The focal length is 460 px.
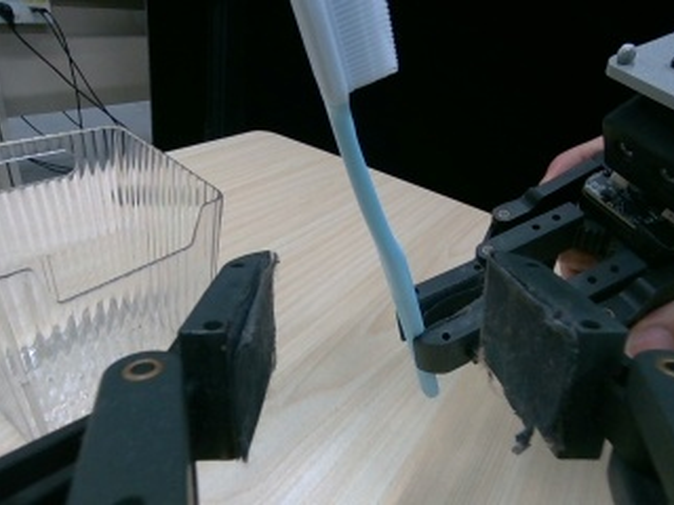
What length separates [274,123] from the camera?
4.410 ft

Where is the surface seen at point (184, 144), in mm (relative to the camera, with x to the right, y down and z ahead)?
(-484, -344, 1455)

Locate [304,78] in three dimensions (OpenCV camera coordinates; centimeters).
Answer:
(-8.8, -46.8, 123.1)

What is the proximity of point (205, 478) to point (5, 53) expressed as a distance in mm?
1489

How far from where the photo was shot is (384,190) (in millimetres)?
520

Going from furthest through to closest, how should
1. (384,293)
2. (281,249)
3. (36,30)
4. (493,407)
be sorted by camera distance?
(36,30) > (281,249) > (384,293) > (493,407)

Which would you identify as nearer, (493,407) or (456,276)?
(456,276)

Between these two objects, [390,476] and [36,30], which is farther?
[36,30]

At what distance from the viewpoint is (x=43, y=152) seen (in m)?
0.231

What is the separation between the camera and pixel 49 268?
0.255 metres

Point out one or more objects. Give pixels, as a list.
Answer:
- toothbrush handle (375, 198)

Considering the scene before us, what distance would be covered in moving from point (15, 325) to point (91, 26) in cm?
154.1

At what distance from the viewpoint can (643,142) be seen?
0.154 m

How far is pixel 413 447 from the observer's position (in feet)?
0.801

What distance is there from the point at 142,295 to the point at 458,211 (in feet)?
1.223

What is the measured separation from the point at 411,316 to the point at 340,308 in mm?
180

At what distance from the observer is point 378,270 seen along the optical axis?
384mm

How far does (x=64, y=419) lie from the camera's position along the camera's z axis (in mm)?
204
